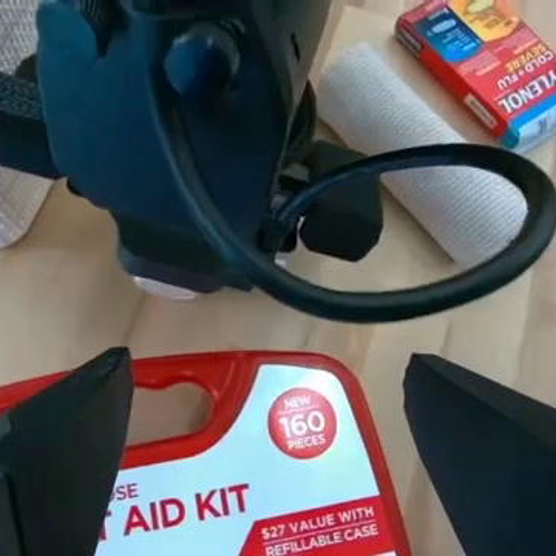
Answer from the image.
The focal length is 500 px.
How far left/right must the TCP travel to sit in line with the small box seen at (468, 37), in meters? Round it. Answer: 0.17 meters right
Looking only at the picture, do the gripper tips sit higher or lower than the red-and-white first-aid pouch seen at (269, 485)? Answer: higher
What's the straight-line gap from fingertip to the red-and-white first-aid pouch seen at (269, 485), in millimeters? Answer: 131 millimeters
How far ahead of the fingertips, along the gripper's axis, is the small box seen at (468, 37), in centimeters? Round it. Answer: 30 centimeters
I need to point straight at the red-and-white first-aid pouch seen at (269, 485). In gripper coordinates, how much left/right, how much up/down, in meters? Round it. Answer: 0.01 meters right / 0.10 meters down
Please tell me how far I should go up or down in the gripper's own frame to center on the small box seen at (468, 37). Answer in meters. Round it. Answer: 0.10 meters up
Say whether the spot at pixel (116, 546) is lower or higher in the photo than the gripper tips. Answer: lower
